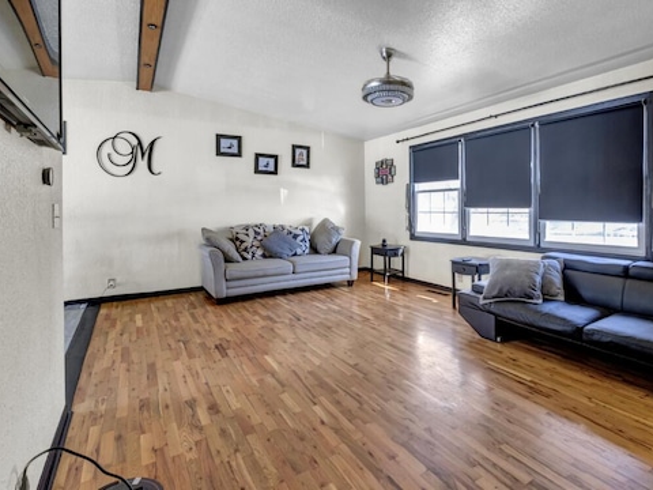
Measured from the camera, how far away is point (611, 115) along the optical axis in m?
3.33

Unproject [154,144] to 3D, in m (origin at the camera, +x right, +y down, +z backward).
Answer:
(-2.24, -1.30, -4.95)

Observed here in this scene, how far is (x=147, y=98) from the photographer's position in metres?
4.92

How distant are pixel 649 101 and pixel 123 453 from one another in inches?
174

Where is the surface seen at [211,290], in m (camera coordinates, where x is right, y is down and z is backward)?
(-1.42, 0.56, -4.69)

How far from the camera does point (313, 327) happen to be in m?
3.68

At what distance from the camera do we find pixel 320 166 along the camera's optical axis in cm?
626

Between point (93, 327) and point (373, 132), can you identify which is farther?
point (373, 132)

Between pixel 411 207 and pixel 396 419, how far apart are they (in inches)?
160

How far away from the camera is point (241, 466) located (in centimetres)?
172

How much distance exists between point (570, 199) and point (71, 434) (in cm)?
433

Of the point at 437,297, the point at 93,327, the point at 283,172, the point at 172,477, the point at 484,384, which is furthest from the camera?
the point at 283,172

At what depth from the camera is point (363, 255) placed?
6.80 meters

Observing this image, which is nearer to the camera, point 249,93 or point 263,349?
point 263,349

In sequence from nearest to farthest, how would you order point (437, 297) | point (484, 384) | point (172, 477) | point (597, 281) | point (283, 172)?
1. point (172, 477)
2. point (484, 384)
3. point (597, 281)
4. point (437, 297)
5. point (283, 172)

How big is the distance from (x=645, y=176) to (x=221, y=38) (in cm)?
396

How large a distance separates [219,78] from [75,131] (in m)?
1.83

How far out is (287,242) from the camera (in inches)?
210

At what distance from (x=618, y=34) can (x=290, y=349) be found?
3489 mm

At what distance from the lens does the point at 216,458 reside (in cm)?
178

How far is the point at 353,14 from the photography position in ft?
9.68

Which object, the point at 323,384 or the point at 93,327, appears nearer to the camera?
the point at 323,384

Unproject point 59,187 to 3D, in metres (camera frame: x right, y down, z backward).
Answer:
(-1.36, -0.29, -1.94)
